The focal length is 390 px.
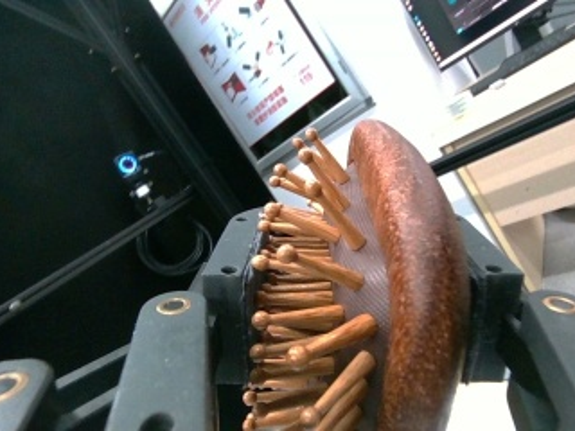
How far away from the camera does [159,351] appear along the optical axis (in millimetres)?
64

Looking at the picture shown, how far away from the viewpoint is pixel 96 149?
4.444ft

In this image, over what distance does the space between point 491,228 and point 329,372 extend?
1.391 m

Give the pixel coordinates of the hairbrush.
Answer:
(381,297)

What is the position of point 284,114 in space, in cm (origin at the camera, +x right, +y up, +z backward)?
(-0.7, 38.4, -147.9)

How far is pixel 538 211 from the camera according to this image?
47.56 inches

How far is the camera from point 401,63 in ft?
4.130

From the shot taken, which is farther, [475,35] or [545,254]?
[545,254]

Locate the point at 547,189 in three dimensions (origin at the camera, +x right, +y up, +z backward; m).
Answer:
(0.809, 0.081, -1.160)

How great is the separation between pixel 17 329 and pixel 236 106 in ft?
3.386

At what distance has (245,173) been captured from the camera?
1.451 meters

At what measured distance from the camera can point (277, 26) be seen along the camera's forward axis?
1.314 m

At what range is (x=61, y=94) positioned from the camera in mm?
1311

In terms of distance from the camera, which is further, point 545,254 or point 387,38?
point 545,254

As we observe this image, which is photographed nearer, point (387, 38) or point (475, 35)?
point (387, 38)

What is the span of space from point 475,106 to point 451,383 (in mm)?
1259

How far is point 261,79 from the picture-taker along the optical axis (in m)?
1.454

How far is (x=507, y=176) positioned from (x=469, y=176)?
0.113 metres
